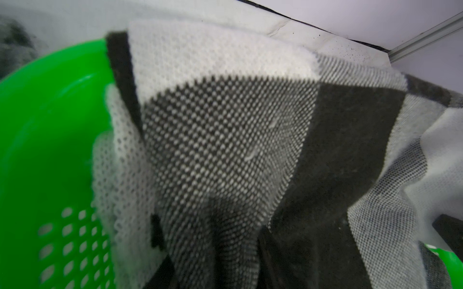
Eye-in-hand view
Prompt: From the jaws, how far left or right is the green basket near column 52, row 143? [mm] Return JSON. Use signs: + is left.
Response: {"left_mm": 73}

